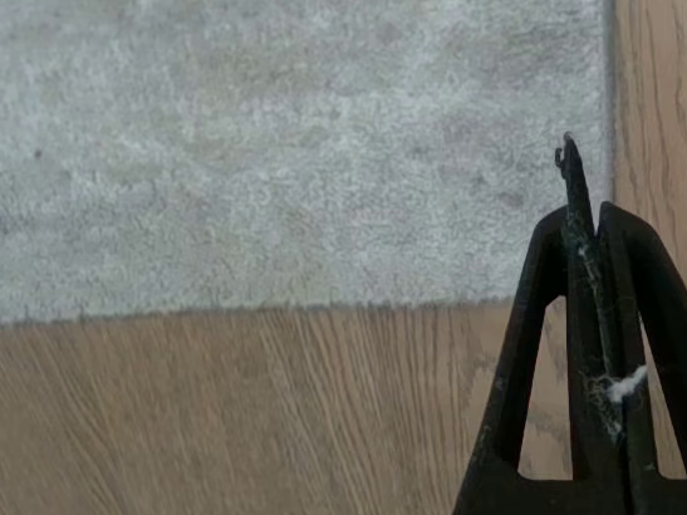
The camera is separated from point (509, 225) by 0.458 metres.
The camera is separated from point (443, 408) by 0.540 metres.
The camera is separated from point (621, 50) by 0.426 metres.
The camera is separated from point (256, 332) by 0.549 metres.
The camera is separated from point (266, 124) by 0.481 metres.
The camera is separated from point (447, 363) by 0.526 metres.
